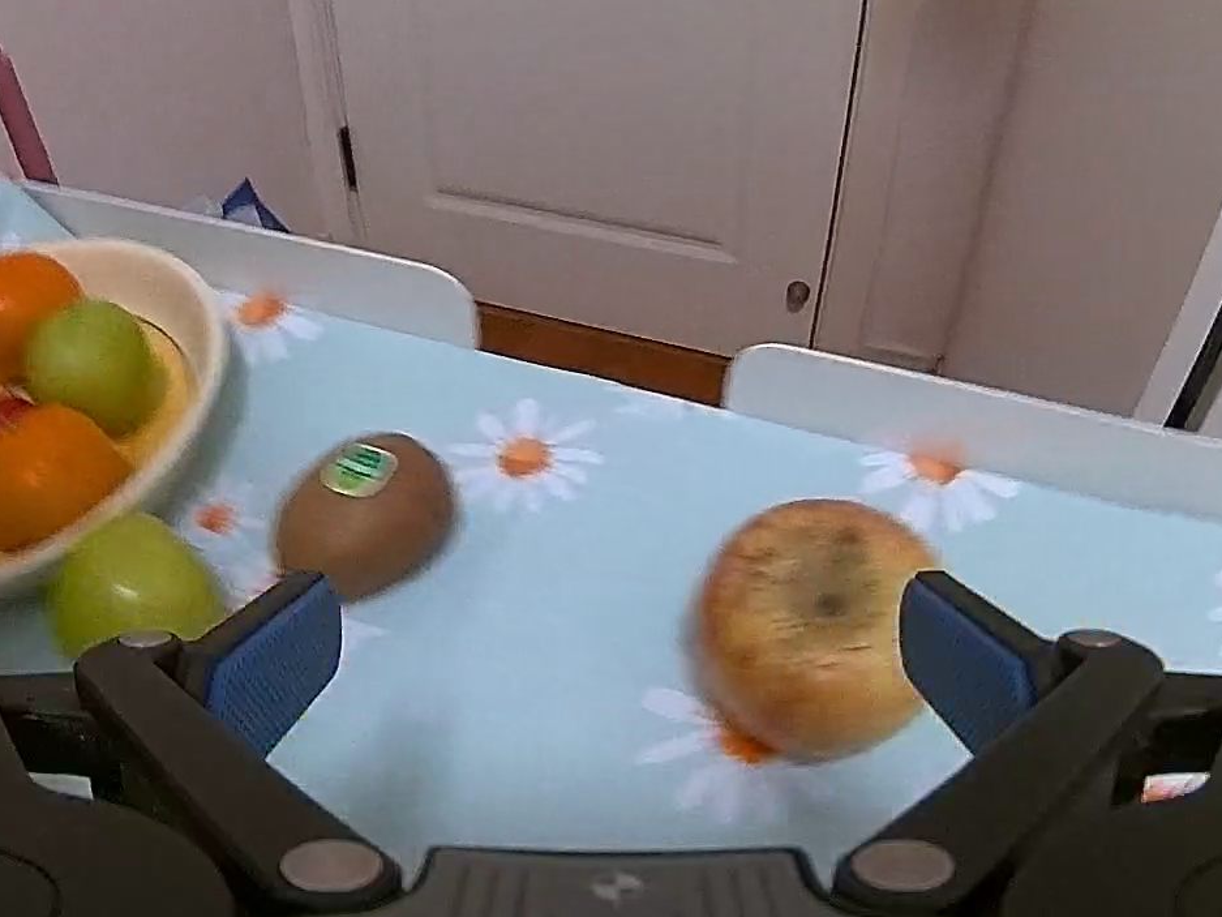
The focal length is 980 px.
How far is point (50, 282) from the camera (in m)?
0.356
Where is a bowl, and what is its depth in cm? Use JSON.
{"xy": [202, 346], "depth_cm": 35.8}
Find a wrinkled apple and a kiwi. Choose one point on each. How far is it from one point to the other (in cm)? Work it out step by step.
Wrinkled apple: at (809, 625), depth ≈ 23.7 cm
Kiwi: at (365, 514), depth ≈ 29.0 cm
Difference across the image ≈ 12.7 cm
Depth difference = 29.0 - 23.7 = 5.3 cm
Total distance = √(difference across the image² + depth difference²) = √(12.7² + 5.3²) = 13.8 cm
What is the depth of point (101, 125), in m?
1.035
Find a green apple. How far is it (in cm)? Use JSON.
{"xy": [131, 582], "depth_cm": 25.1}
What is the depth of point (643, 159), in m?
1.335
